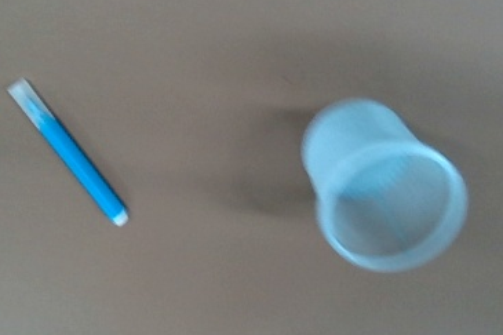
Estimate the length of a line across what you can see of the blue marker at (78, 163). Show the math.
Physical size ≈ 13.7 cm
Edge pixels: (15, 83), (125, 222)
Apparent size = √((125 - 15)² + (222 - 83)²) = 177 px
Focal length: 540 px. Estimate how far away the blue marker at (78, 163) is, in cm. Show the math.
Depth = focal length · physical size / apparent size = 540 · 13.7 / 177 = 41.8 cm
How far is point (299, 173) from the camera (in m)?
0.43
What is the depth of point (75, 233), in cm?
45.6
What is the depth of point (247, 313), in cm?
50.2
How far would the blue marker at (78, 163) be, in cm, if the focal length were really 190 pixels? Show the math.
Depth = focal length · physical size / apparent size = 190 · 13.7 / 177 = 14.7 cm
